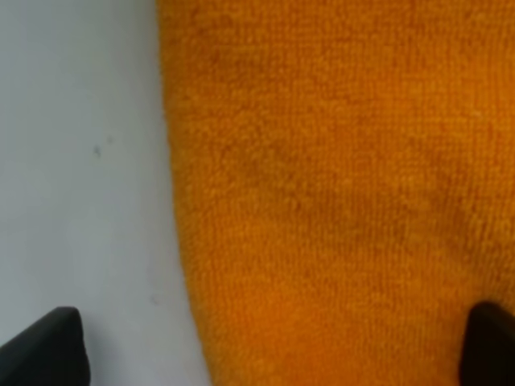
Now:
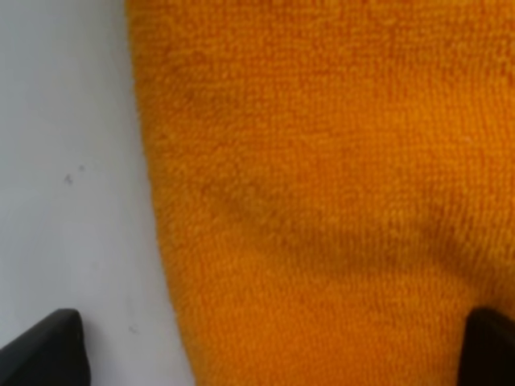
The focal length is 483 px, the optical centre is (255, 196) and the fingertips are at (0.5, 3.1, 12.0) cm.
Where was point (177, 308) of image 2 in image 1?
[187, 272]
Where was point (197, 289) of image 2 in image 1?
[208, 253]
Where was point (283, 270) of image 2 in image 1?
[293, 240]
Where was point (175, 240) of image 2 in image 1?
[190, 203]
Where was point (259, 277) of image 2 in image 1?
[268, 246]
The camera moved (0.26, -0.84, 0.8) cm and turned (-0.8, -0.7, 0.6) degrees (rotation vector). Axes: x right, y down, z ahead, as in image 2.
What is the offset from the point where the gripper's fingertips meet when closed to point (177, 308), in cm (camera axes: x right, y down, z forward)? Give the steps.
Same point in image 1: (187, 272)
Lens distortion: small
With the camera's turn undone = (187, 272) rotated by (0.8, 0.7, -0.6) degrees = (194, 266)
Parallax in y = 266 - 308 = -42 px
Pixels from centre = 266 - 196 = 70 px
Depth = (focal length * move down - pixels from centre * move ahead) / parallax = (483 * (-0.84) - 70 * 0.8) / (-42) = (-405.72 - 56) / (-42) = -461.72 / (-42) = 11.0 cm
Right of the camera = (x - centre x) * depth / focal length = (177 - 255) * 11.0 / 483 = -1.8 cm
Down from the camera = (y - centre y) * depth / focal length = (308 - 196) * 11.0 / 483 = 2.6 cm
From the fingertips = (right, down, depth) - fingertips = (-1.8, 2.6, 11.0) - (0.5, 3.1, 12.0) = (-2.3, -0.5, -1.0) cm
Between the fingers? maybe
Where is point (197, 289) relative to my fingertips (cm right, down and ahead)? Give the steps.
Same point in image 1: (208, 253)
Lens distortion: small
With the camera's turn undone = (208, 253) rotated by (0.8, 0.7, -0.6) degrees = (215, 247)
Parallax in y = 247 - 289 = -42 px
Pixels from centre = 247 - 196 = 51 px
Depth = (focal length * move down - pixels from centre * move ahead) / parallax = (483 * (-0.84) - 51 * 0.8) / (-42) = (-405.72 - 40.8) / (-42) = -446.52 / (-42) = 10.6 cm
Right of the camera = (x - centre x) * depth / focal length = (197 - 255) * 10.6 / 483 = -1.3 cm
Down from the camera = (y - centre y) * depth / focal length = (289 - 196) * 10.6 / 483 = 2.0 cm
From the fingertips = (right, down, depth) - fingertips = (-1.3, 2.0, 10.6) - (0.5, 3.1, 12.0) = (-1.8, -1.1, -1.4) cm
Between the fingers? maybe
